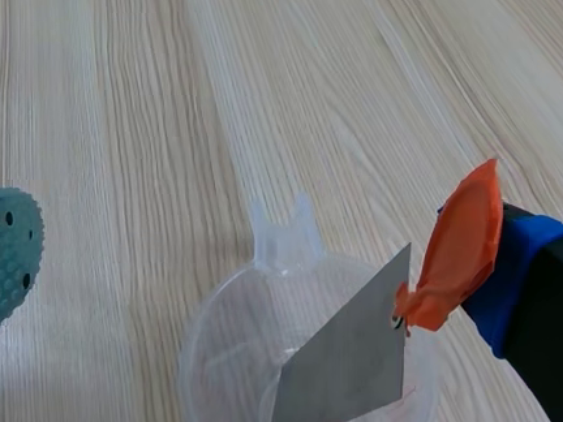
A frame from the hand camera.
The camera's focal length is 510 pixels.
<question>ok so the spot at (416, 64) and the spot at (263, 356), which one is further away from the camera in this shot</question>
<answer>That would be the spot at (416, 64).</answer>
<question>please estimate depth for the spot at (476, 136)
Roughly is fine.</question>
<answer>The spot at (476, 136) sits about 34 centimeters away.</answer>
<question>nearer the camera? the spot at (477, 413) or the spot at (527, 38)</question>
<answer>The spot at (477, 413) is in front.</answer>
